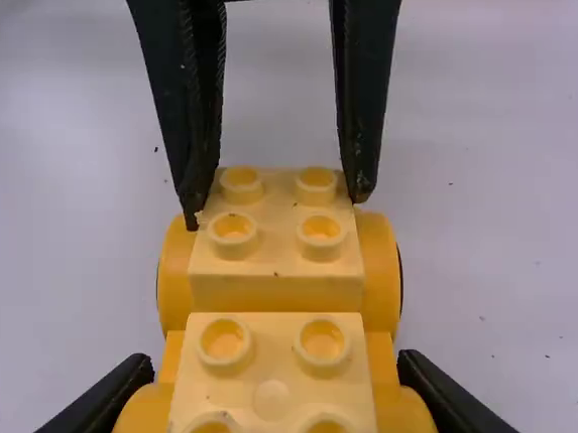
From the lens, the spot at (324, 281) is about 0.074 m away.
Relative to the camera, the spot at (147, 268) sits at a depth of 0.131 m.
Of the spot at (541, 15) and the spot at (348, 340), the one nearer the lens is the spot at (348, 340).
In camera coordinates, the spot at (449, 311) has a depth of 0.118 m.
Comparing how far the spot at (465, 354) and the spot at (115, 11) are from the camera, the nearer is the spot at (465, 354).
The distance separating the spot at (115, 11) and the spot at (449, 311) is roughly 0.330 m.
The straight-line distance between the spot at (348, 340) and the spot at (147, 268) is 0.086 m.
